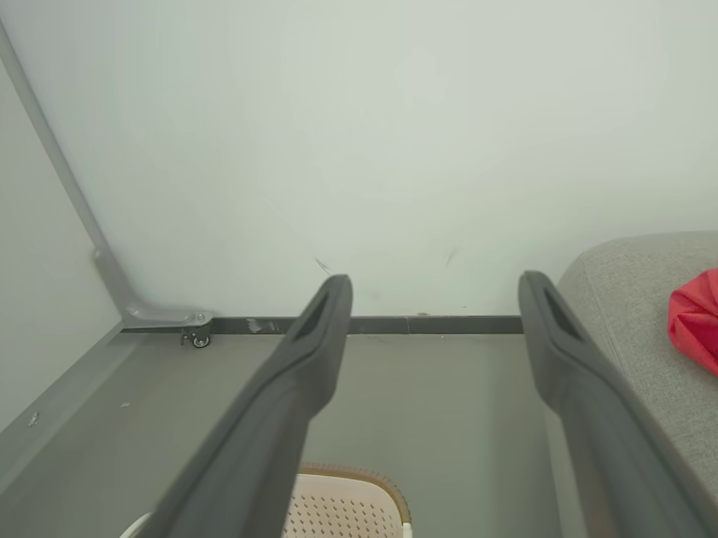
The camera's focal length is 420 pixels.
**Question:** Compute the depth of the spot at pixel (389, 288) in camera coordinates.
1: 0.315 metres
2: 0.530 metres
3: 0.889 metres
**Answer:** 3

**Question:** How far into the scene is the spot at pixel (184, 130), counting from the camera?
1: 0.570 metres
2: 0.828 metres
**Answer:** 2

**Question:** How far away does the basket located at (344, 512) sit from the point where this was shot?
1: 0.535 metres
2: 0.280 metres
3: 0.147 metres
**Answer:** 1

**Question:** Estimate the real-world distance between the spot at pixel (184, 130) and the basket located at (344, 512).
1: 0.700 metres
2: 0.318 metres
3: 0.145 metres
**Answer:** 1

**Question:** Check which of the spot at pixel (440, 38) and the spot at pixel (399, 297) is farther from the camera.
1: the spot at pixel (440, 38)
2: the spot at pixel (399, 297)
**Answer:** 2

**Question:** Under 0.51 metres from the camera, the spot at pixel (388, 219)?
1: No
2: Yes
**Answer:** 1

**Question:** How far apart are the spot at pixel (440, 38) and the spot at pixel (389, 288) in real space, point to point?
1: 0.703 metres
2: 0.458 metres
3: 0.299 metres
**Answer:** 2

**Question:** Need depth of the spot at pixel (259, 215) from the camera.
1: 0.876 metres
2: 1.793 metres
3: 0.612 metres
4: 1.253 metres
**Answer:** 1

